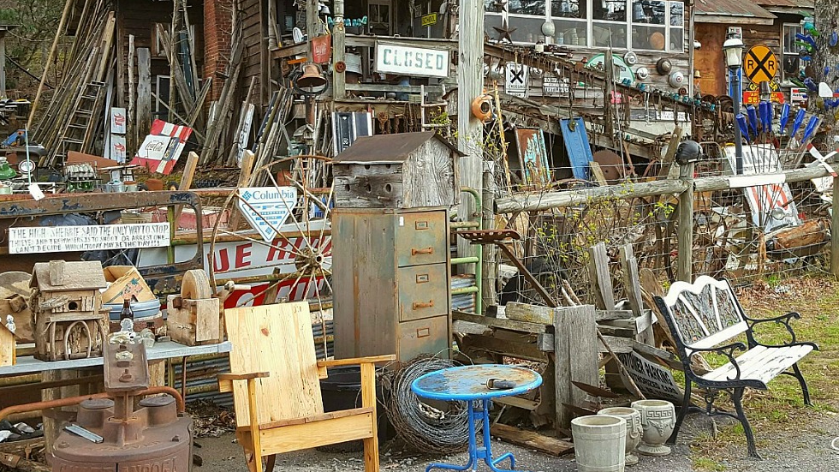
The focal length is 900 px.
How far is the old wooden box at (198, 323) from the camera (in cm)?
493.4
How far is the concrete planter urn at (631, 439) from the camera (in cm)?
550.0
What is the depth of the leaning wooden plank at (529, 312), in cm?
655.9
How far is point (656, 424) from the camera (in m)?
5.66
